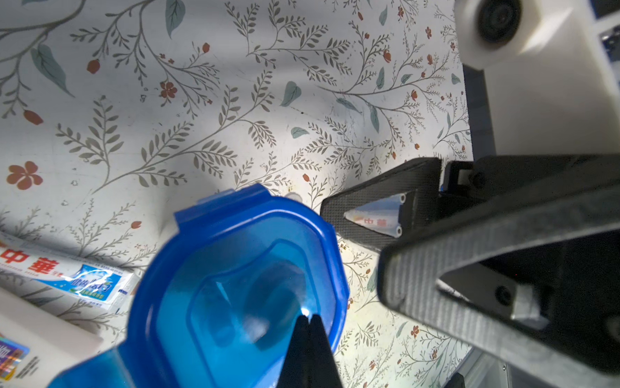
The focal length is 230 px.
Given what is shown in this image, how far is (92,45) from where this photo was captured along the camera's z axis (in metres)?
0.17

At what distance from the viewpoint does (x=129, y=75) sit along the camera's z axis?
179 mm

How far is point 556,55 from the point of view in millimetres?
82

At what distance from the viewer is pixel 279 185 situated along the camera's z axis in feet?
0.82

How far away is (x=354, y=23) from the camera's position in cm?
30.1

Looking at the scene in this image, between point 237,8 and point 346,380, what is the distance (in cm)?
41.7

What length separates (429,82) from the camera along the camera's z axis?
15.36 inches

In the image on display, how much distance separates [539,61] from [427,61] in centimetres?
35.7

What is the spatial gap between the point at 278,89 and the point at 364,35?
0.510 feet

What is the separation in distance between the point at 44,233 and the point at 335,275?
0.20 metres

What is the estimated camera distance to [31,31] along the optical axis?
0.15m

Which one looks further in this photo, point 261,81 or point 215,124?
point 261,81

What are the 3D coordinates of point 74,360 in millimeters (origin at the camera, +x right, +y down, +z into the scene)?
(-152, 100, 147)

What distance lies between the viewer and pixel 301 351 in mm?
74

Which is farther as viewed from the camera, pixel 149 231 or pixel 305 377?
pixel 149 231

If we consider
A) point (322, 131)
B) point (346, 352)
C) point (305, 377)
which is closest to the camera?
point (305, 377)

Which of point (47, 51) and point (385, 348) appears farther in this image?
point (385, 348)

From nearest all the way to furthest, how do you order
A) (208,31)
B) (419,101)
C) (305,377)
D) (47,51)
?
(305,377), (47,51), (208,31), (419,101)

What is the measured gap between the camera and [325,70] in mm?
278

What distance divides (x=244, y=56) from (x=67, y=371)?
0.779 feet

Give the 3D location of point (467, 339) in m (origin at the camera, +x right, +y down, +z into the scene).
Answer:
(0.054, 0.046, 0.081)

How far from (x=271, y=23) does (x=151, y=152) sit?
17.0 centimetres

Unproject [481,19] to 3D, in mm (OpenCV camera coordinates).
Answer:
(67, -64, 92)
